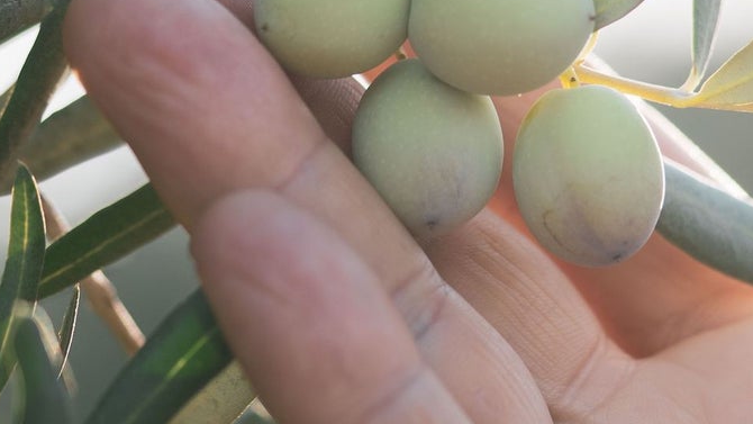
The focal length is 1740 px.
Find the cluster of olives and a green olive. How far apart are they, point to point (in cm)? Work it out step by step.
Cluster of olives: pixel (455, 82), depth ≈ 21.2 cm
Green olive: pixel (499, 15), depth ≈ 20.1 cm
Difference across the image ≈ 1.0 cm
Depth difference = 21.2 − 20.1 = 1.1 cm
Straight-line distance = √(difference across the image² + depth difference²) = √(1.0² + 1.1²) = 1.5 cm
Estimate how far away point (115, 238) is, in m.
0.23
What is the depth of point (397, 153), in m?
0.22
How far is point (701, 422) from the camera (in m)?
0.30
